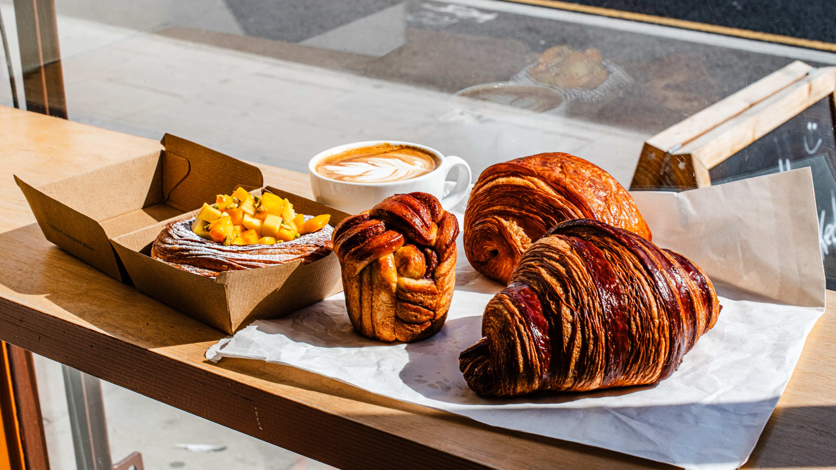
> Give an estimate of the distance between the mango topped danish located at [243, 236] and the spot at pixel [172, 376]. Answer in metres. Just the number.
0.105
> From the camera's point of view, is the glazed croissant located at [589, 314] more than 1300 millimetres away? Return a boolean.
false
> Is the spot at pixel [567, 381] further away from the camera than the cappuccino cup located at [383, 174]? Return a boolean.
false
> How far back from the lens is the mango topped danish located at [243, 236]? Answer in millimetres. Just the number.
670
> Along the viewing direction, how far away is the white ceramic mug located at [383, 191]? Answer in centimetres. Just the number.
72.1
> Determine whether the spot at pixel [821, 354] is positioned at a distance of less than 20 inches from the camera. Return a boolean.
false
